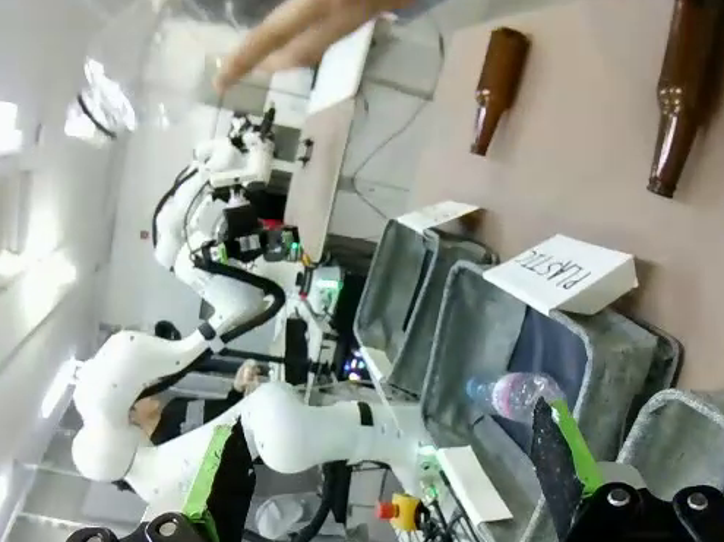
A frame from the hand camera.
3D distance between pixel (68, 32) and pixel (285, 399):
3.08 m.
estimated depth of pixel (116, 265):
4.31 m.
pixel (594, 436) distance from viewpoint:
0.36 m.
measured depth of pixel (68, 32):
2.75 m.
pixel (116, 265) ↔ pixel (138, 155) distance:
0.97 m.
